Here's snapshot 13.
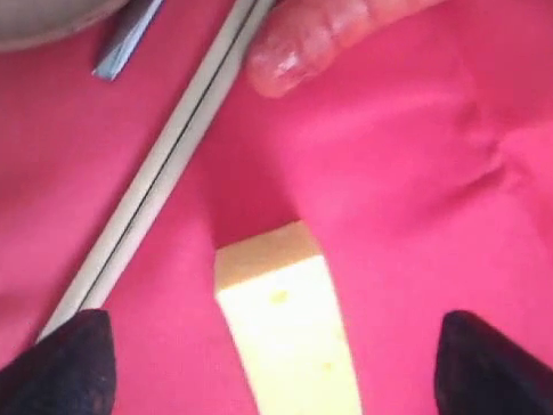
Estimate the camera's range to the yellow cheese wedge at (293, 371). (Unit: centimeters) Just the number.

17.0

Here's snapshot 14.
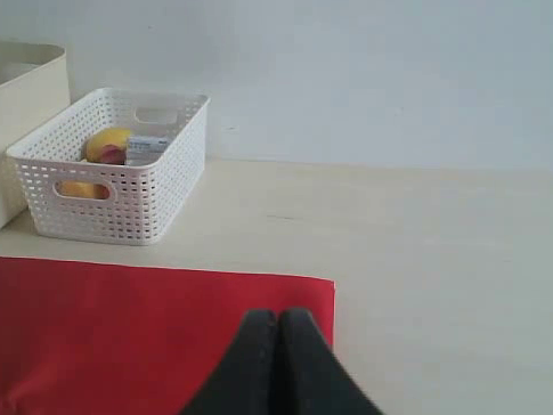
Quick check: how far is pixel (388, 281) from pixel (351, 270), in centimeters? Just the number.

3.4

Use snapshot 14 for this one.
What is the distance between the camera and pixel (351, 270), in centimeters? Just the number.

51.5

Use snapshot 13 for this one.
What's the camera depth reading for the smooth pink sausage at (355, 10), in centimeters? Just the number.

19.3

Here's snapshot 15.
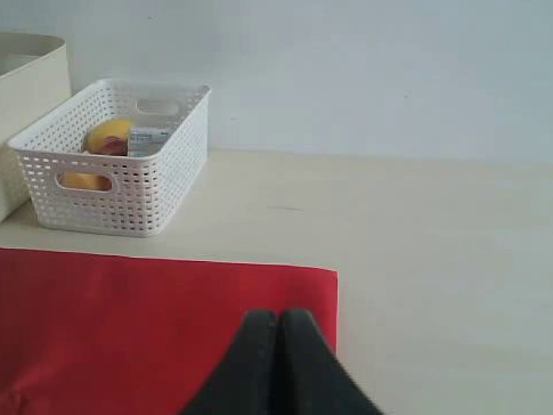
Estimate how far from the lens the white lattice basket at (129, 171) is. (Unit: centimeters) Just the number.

50.5

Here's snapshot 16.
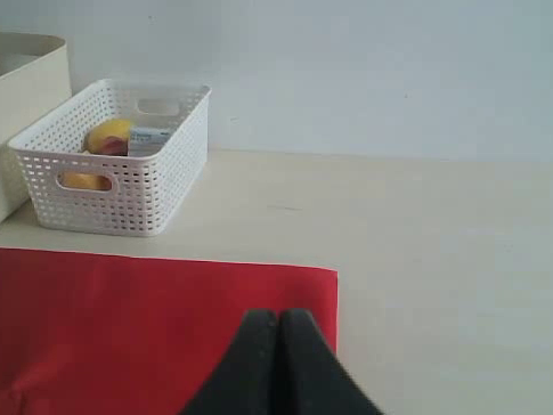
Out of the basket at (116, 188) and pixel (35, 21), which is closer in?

basket at (116, 188)

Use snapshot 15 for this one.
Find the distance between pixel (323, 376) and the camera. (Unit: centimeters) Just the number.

8.9

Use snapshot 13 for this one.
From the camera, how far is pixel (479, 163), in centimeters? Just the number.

20.3

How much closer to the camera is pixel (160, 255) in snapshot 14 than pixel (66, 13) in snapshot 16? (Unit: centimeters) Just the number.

12.6

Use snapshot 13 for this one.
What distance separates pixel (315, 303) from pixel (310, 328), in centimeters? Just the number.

0.8

